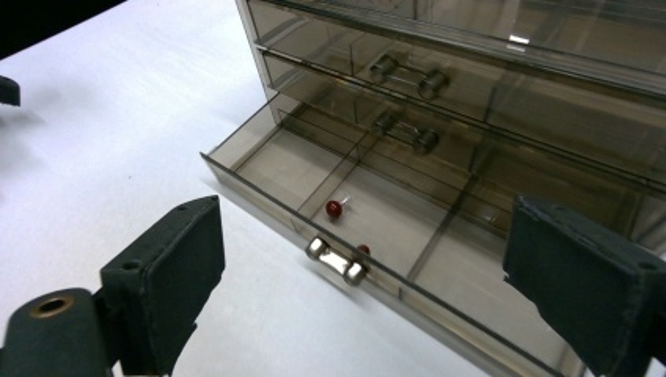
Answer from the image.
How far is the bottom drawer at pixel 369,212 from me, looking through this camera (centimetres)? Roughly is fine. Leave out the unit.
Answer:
21
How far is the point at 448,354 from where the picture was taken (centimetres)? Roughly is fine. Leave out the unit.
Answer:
16
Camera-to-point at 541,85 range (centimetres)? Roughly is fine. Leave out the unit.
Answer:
12
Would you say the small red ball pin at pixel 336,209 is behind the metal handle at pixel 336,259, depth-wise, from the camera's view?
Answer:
yes
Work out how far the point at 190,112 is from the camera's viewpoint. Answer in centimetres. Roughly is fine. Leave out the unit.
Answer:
30
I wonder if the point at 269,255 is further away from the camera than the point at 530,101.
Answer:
yes
